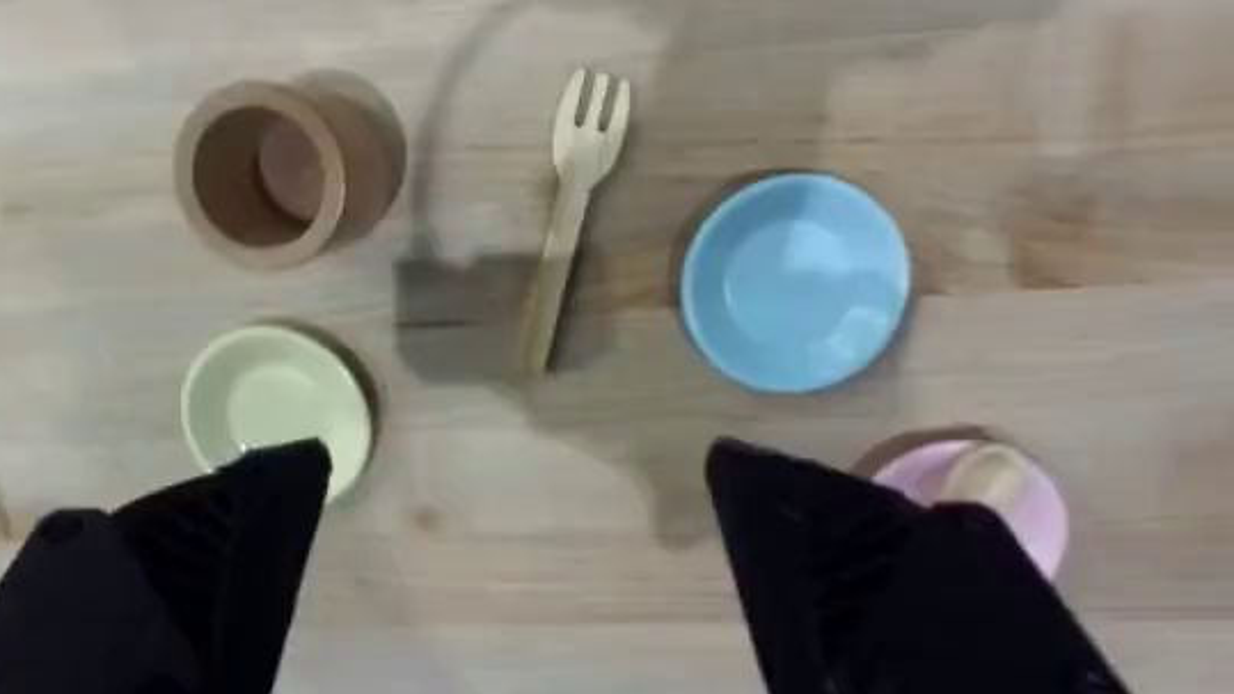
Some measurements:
required jaw opening for the light blue plate: 78 mm
required jaw opening for the brown cylindrical cup located at <285, 168>: 75 mm
